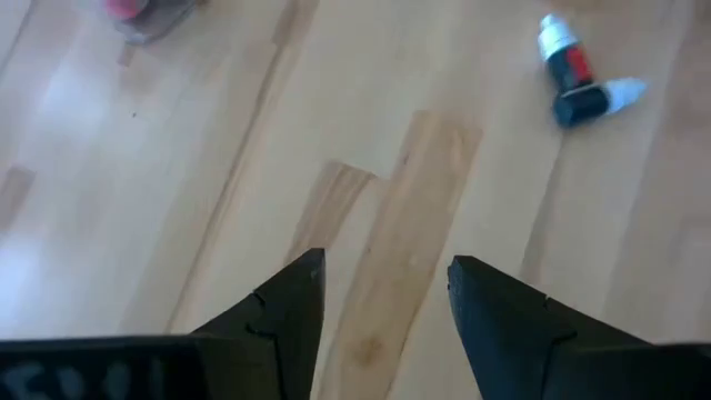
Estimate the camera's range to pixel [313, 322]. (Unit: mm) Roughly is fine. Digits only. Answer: 86
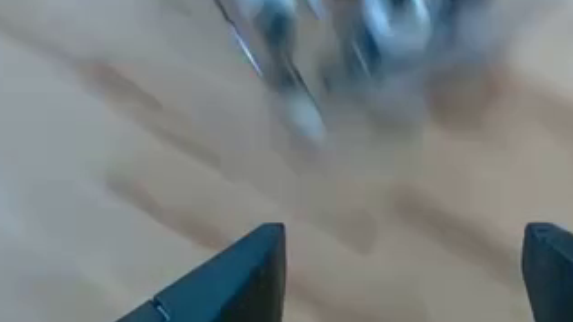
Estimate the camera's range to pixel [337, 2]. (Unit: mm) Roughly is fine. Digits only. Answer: 391
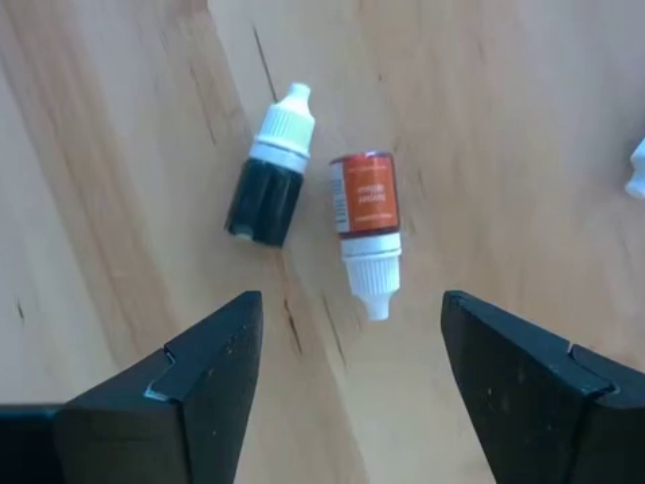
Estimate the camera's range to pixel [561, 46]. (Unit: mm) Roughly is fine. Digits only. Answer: 130
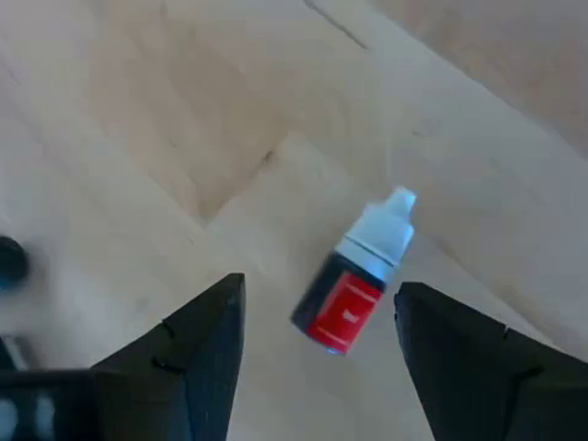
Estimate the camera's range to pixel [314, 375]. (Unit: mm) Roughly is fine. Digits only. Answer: 121
